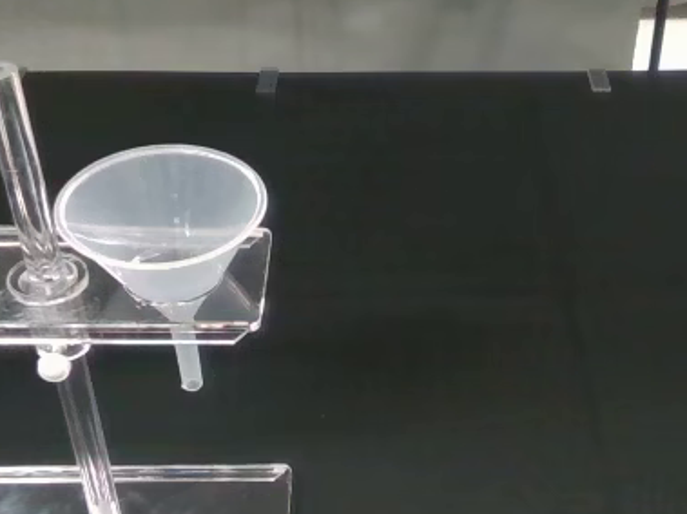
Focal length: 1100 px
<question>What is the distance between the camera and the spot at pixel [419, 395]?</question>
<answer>The spot at pixel [419, 395] sits about 70.5 cm away.</answer>
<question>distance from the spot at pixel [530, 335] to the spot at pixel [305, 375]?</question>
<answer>Around 15.7 cm, point to point.</answer>
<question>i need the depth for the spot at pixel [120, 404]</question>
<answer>Estimated at 70.4 cm.</answer>
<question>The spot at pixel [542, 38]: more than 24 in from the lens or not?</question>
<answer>yes</answer>
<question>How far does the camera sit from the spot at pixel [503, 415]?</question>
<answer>That's 68.9 cm.</answer>
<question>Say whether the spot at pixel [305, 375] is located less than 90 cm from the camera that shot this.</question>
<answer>yes</answer>
